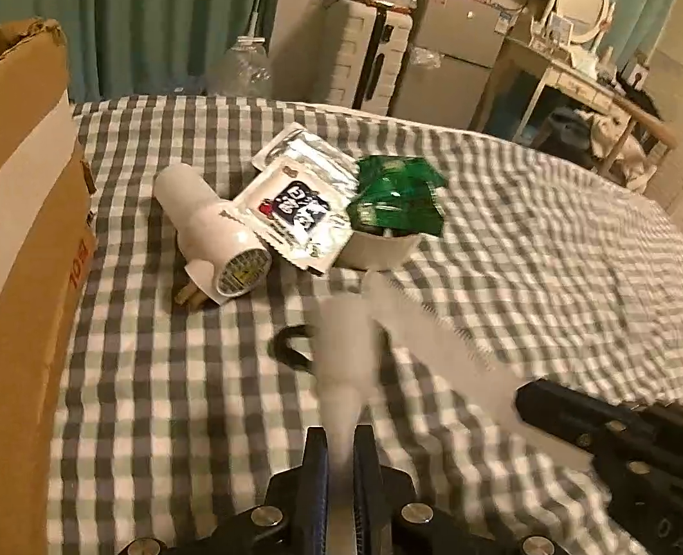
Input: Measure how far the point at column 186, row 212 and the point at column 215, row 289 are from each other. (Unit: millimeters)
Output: 45 mm
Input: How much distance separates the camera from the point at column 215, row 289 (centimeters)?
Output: 18.8 cm
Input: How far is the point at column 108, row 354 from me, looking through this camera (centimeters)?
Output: 16.5 cm
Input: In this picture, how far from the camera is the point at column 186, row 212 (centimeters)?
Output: 19.5 cm
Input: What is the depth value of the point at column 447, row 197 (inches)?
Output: 12.8 in
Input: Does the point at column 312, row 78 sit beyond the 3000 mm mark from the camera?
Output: No
